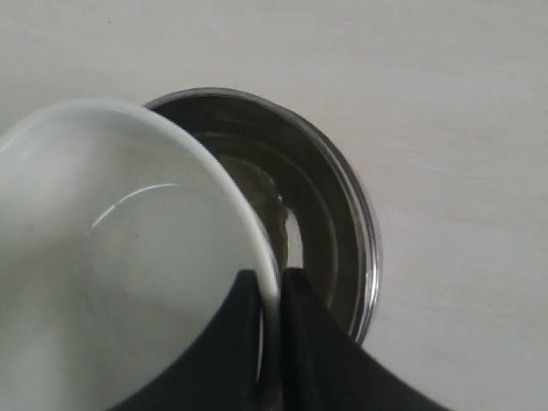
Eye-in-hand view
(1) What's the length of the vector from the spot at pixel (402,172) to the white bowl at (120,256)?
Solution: 14.0cm.
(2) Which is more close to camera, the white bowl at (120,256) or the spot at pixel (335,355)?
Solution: The spot at pixel (335,355).
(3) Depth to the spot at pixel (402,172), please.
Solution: 21.6cm.
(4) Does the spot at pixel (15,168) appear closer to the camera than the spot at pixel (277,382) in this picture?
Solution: Nope.
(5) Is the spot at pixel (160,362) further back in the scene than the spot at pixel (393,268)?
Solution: Nope.
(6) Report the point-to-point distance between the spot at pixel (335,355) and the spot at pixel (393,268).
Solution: 14.6cm.
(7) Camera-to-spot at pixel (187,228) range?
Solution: 14.5cm.
